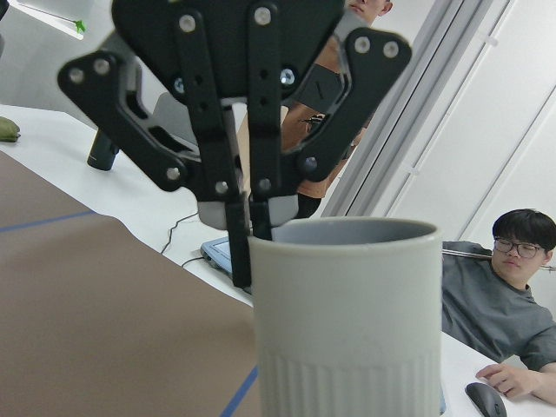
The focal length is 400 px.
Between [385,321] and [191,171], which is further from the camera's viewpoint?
[191,171]

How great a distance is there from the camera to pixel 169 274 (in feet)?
2.112

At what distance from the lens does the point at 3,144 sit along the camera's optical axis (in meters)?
1.047

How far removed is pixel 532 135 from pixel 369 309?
2467mm

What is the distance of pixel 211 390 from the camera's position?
0.461 meters

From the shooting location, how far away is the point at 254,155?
15.0cm

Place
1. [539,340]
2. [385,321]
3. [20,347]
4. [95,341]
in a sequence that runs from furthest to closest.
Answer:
[539,340] → [95,341] → [20,347] → [385,321]

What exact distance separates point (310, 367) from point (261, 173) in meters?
0.071

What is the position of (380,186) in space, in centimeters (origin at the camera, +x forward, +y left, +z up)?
(54.1, -13.6, 2.8)

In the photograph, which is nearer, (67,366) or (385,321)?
(385,321)

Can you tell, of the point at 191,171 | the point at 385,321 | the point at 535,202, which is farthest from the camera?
the point at 535,202

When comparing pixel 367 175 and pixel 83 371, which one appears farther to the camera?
pixel 367 175

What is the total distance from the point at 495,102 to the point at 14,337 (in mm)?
2401

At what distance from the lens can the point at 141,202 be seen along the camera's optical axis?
1110mm

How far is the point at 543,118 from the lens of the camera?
2.136 metres

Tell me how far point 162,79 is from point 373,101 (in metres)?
0.075

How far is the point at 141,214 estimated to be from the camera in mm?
1047

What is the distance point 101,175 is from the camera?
116.0 cm

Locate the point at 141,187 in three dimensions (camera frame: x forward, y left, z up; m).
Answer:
(1.216, 0.417, 0.060)

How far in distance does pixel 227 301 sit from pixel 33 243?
0.958 ft

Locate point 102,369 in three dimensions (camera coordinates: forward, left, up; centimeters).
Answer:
(41.9, 18.5, -17.0)

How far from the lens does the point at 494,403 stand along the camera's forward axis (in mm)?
897

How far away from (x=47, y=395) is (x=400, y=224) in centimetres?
36.5
